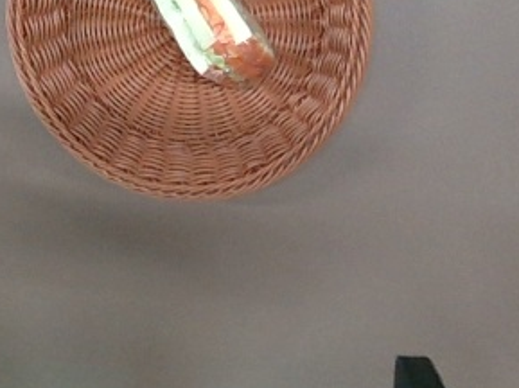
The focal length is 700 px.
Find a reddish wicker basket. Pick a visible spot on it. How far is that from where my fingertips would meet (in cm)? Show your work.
Where the fingertips would meet: at (195, 367), depth ≈ 16.3 cm
Reddish wicker basket: at (108, 81), depth ≈ 61.2 cm
Forward = object depth - fingertip depth = 61.2 - 16.3 = 44.9 cm
Right of the fingertips ≈ -10.9 cm
Down from the fingertips ≈ -10.7 cm
Distance = √(forward² + right² + down²) = √(44.9² + (-10.9)² + (-10.7)²) = 47.4 cm
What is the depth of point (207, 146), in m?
0.62
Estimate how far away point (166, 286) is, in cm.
67.4
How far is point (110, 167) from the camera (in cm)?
58.9
